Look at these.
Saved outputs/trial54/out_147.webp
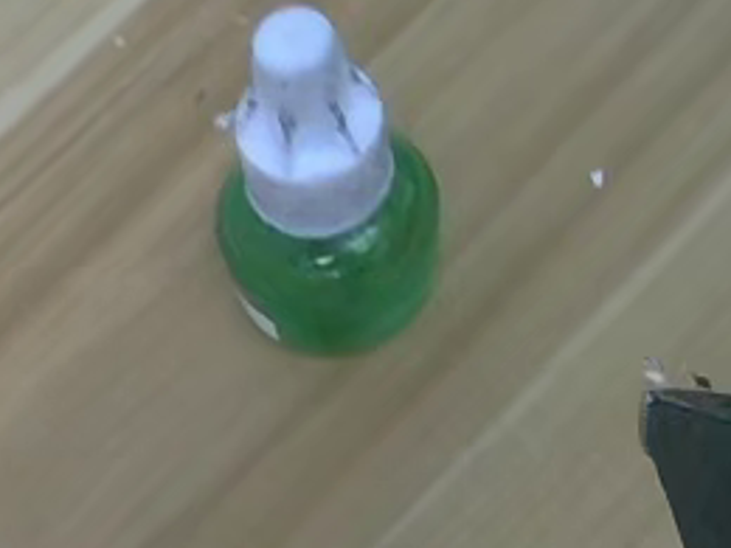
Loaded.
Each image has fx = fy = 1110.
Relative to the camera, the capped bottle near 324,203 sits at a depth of 197 mm.
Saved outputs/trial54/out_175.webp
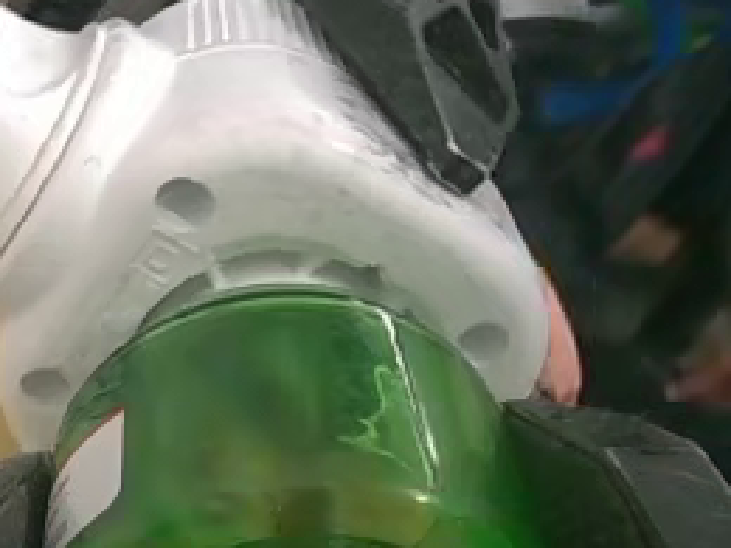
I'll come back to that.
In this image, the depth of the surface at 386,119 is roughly 120 mm.
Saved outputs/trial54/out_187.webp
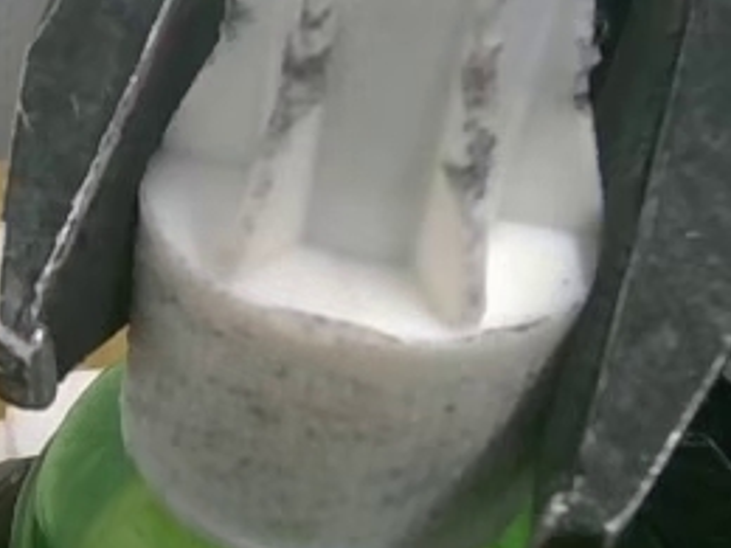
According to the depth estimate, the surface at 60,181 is 63 mm from the camera.
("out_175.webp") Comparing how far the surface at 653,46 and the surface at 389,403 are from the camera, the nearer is the surface at 389,403.
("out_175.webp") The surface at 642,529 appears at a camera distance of 76 mm.
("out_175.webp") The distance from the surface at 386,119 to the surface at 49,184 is 36 mm.
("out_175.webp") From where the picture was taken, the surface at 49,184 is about 108 mm away.
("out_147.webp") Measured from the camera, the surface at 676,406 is 106 mm away.
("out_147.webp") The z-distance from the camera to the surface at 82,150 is 276 mm.
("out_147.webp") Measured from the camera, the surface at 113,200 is 269 mm away.
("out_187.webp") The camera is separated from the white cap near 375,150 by 58 mm.
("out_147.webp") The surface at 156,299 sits 255 mm from the camera.
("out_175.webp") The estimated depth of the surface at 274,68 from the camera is 116 mm.
